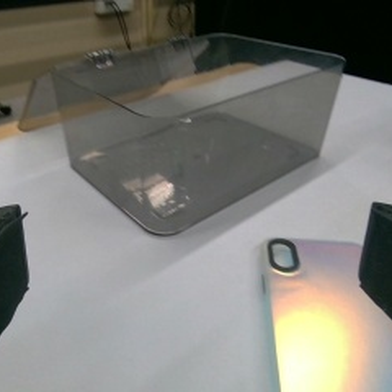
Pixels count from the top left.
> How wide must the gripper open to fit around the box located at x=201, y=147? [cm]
That'd be about 25.3 cm.
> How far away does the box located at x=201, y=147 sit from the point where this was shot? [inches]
Approximately 9.5 in.
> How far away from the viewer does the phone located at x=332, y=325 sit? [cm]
19.4 cm or so.
